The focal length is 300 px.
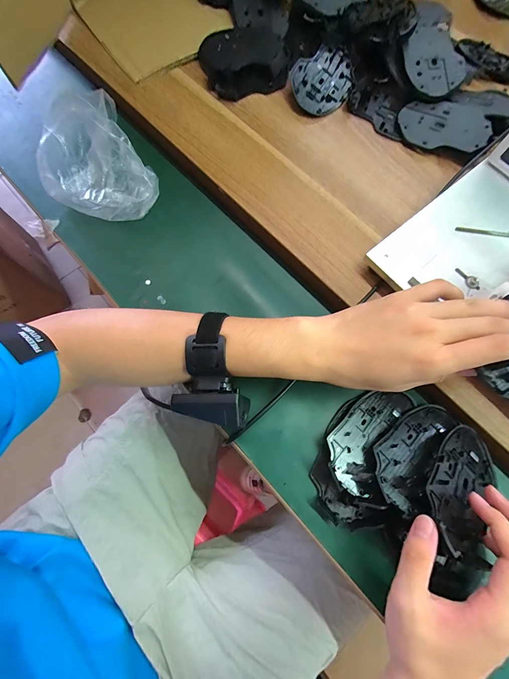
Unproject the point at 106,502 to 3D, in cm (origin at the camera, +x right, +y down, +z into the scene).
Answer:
(-19.6, 21.6, 40.3)

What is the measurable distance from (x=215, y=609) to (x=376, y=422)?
31.2cm

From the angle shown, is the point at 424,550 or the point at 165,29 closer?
the point at 424,550

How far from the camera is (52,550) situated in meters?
0.357

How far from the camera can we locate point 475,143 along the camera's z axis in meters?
0.375

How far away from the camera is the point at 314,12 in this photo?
1.446 ft

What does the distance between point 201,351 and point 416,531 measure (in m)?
0.222

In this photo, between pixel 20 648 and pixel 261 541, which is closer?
pixel 20 648

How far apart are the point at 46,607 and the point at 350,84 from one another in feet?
2.241

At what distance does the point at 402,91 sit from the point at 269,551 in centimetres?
66.7

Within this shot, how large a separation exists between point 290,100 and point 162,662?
70.7cm

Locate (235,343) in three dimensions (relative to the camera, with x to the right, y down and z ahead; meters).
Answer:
(-0.017, 0.003, 0.263)

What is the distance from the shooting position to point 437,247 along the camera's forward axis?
1.057 ft

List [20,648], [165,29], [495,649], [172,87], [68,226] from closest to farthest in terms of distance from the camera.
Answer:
[495,649]
[20,648]
[68,226]
[172,87]
[165,29]

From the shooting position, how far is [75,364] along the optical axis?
27.7cm

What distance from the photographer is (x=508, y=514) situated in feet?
0.792

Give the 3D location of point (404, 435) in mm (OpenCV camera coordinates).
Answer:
(143, 92, 290)

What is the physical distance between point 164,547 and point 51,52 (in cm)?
68.6

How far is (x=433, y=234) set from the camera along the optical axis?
32.6 centimetres

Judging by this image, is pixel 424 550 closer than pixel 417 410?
Yes

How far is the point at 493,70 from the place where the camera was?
444 millimetres

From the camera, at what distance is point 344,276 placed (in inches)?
13.21

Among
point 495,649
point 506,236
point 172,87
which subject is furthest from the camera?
point 172,87
